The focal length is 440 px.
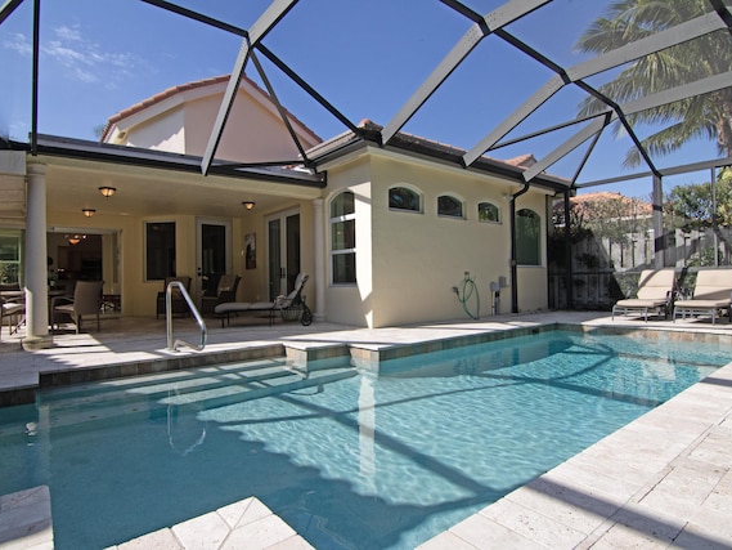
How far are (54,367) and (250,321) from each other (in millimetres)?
5554

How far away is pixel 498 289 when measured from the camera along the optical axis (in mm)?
10514

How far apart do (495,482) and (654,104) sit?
813cm

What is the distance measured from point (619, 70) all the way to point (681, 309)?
5.26 metres

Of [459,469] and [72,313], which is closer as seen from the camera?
[459,469]

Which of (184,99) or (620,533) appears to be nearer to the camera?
(620,533)

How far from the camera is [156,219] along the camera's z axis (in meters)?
11.7

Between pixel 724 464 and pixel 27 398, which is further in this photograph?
pixel 27 398

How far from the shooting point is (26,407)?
14.0 ft

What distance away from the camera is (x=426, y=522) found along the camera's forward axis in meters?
2.42

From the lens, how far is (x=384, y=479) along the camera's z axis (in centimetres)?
289

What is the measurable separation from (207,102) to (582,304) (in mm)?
11615

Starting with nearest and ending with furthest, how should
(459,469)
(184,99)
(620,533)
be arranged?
(620,533) < (459,469) < (184,99)

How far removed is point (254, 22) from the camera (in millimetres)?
5533

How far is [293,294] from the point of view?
884 centimetres

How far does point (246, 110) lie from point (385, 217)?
22.4 ft

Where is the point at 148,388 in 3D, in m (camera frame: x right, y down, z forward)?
(-2.49, 1.30, 4.96)

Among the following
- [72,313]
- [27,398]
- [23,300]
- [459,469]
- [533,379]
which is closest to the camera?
[459,469]

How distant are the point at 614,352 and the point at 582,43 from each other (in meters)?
4.84

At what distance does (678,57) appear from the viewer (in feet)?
24.3

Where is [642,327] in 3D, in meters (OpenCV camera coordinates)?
(5.00, 0.96, 8.19)

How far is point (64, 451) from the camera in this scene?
10.9ft

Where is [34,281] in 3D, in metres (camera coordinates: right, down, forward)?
(-4.77, 0.09, 6.16)
